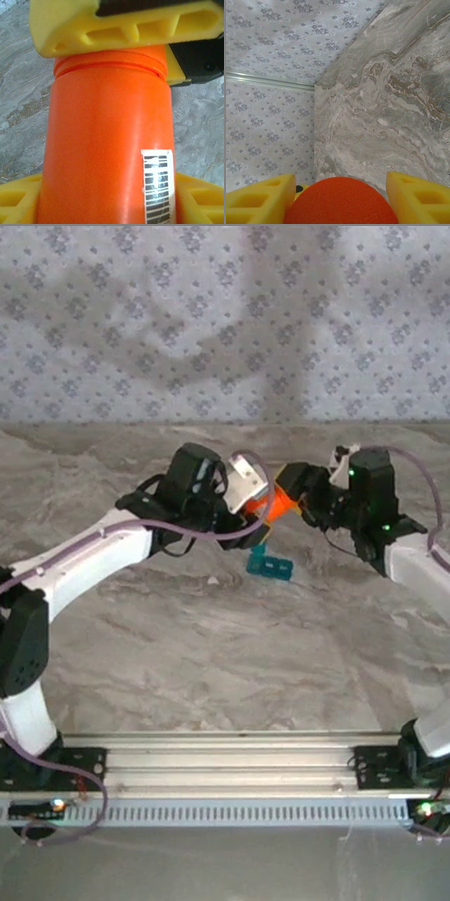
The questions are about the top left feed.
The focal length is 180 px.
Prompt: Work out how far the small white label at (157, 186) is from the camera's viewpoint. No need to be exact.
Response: 59 mm

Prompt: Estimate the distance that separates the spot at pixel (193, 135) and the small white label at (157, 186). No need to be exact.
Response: 269 mm

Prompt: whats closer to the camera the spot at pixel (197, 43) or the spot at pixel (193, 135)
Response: The spot at pixel (197, 43)

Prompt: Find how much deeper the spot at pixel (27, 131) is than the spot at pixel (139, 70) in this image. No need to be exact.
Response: 224 mm

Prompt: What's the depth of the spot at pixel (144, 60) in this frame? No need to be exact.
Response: 67 mm

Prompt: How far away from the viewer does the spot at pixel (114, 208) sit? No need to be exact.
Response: 53 mm

